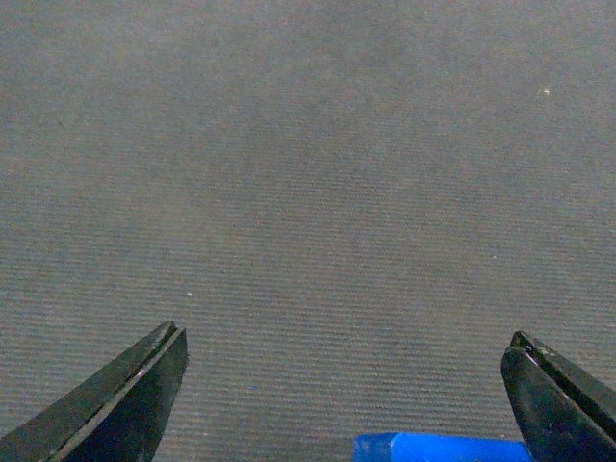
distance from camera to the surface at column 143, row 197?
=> 19.9 centimetres.
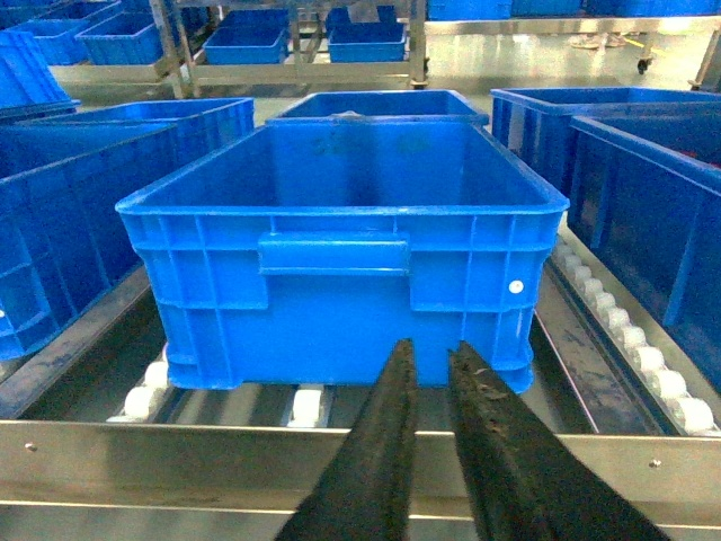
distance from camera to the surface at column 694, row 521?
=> 33.1 centimetres.
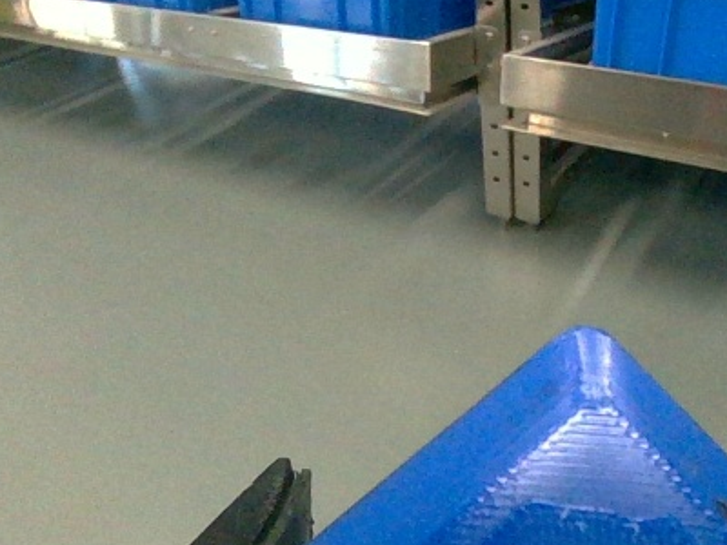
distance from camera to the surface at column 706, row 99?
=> 85.3 centimetres.
